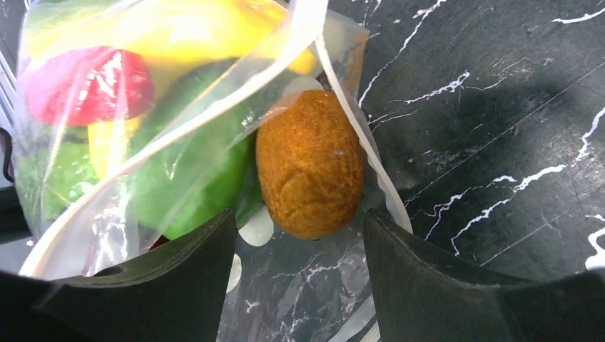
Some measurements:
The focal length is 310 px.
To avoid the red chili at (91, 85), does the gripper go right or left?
right
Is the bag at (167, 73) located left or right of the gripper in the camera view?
left
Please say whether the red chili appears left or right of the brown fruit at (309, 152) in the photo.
left
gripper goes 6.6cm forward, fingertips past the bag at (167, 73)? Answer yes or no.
yes
